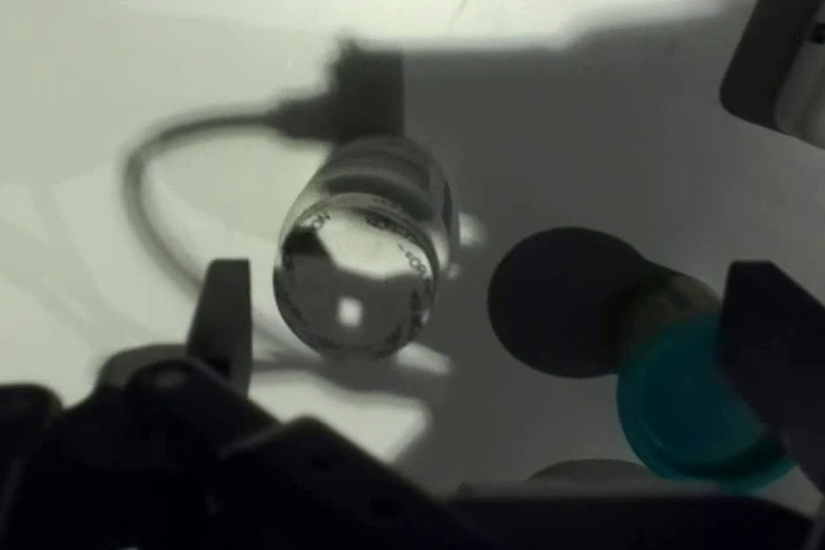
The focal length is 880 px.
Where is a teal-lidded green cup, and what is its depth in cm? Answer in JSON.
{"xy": [692, 405], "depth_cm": 23.6}
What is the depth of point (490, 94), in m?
0.28
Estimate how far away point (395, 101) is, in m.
0.29
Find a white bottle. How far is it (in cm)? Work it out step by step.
Position in the image: (358, 271)
Edges: (286, 216), (444, 276)
Apparent size = sqrt((444 - 286)**2 + (276 - 216)**2) = 169 px
Actual size ~ 4.0 cm
Distance = focal length * actual size / apparent size = 880 * 4.0 / 169 = 20.8 cm
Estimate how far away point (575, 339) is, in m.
0.29
